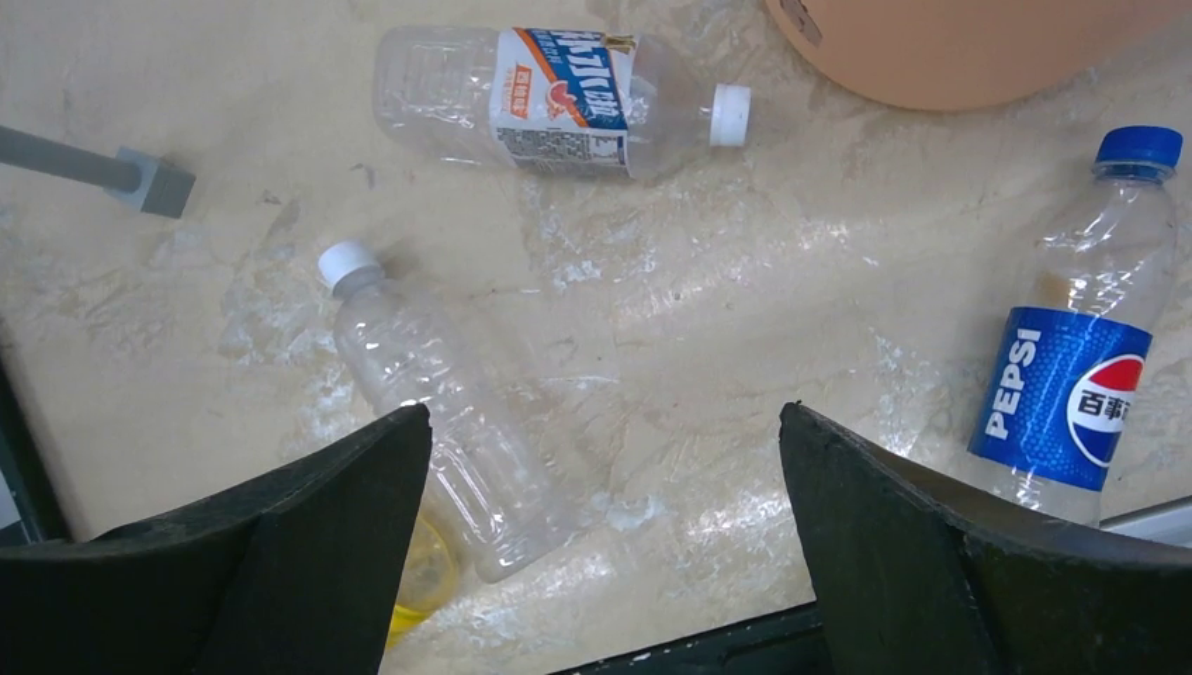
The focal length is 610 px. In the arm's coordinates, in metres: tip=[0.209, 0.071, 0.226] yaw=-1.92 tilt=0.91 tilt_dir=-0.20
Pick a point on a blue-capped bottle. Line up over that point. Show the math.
Blue-capped bottle: pixel (1098, 277)
Where the gripper would land: (674, 419)
Error right in the picture ≈ 0.201 m
Error up in the picture ≈ 0.067 m
Picture right, in the arm's axes = (cos(yaw), sin(yaw)) = (cos(-1.92), sin(-1.92)) = (-0.342, -0.940)
Picture up, in the arm's axes = (-sin(yaw), cos(yaw)) = (0.940, -0.342)
Move = error right * picture right + error up * picture up = 0.201 * (-0.342, -0.940) + 0.067 * (0.940, -0.342) = (-0.006, -0.212) m
New position = tip + move = (0.209, 0.071) + (-0.006, -0.212) = (0.203, -0.141) m
Distance to move = sqrt((-0.006)^2 + (-0.212)^2) = 0.212 m
Lined up before the move (within 0.02 m)? 0.212 >= 0.02, so no
